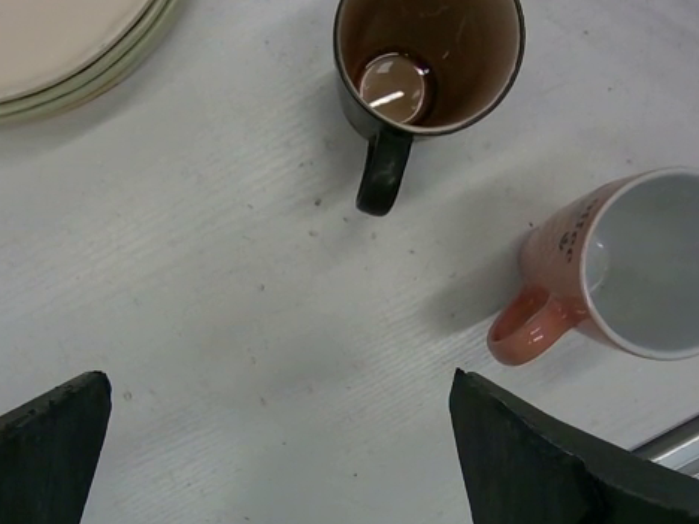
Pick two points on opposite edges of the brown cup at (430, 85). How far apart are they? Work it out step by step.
Actual size ≈ 6.1 cm
Opposite edges: (341, 85), (511, 85)
Size in pixels = 511 − 341 = 170 px
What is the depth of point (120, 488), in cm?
29.5
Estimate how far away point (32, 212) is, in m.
0.282
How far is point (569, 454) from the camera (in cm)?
9.1
